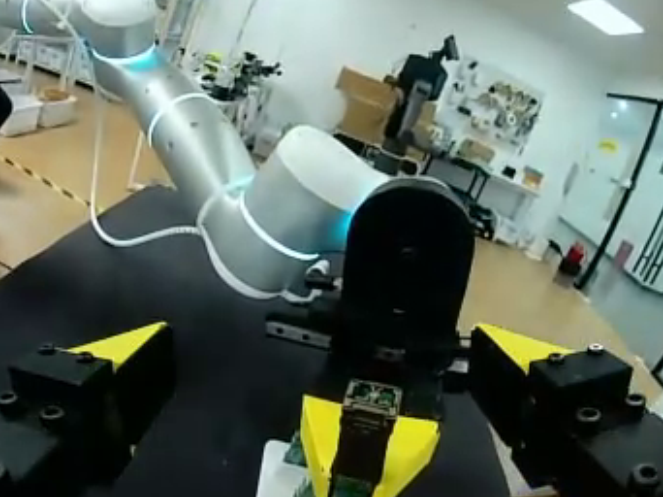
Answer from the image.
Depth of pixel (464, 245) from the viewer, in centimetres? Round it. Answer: 21 cm
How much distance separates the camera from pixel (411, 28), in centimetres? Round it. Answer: 376 cm
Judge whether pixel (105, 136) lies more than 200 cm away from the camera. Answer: yes
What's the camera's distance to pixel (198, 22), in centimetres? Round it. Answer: 381 cm
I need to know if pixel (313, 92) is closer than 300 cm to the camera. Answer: no
